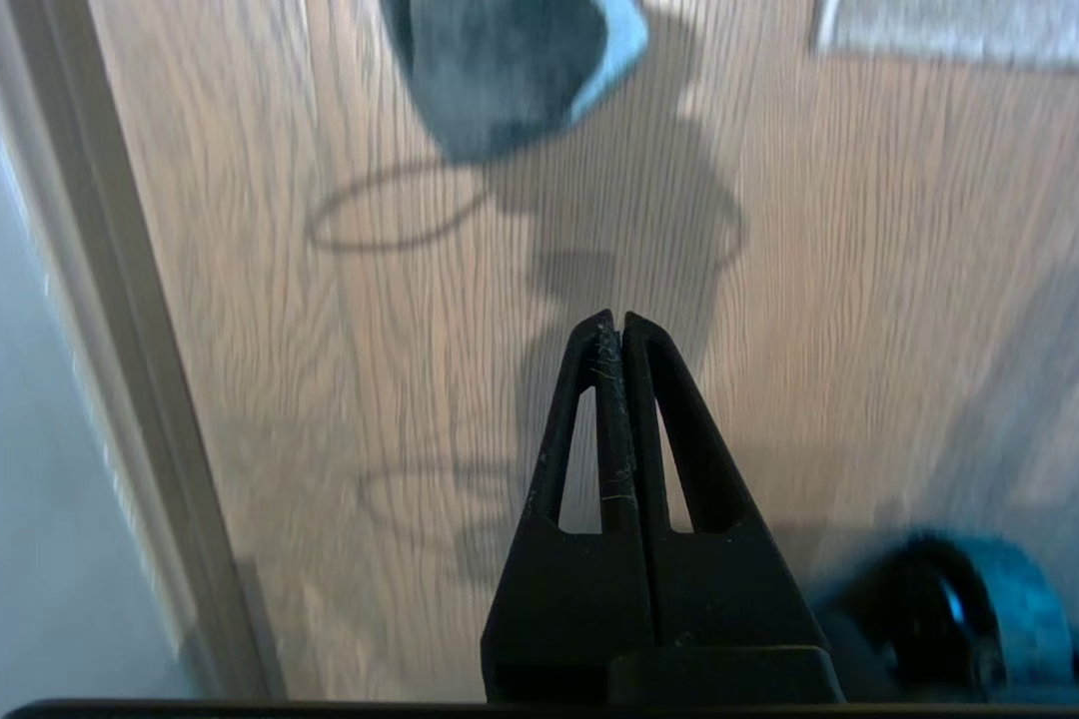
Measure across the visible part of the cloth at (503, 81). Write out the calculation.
Physical size ~ 12.0 cm
Opposite edges: (406, 81), (620, 81)
Size in pixels = 620 - 406 = 214 px
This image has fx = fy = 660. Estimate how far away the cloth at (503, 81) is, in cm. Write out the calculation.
Depth = focal length * physical size / size in pixels = 660 * 12.0 / 214 = 37.0 cm
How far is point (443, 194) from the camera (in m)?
0.41
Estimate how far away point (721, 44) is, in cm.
37.0
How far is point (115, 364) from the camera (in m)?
0.39
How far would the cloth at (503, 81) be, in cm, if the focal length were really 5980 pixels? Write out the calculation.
Depth = focal length * physical size / size in pixels = 5980 * 12.0 / 214 = 335.3 cm
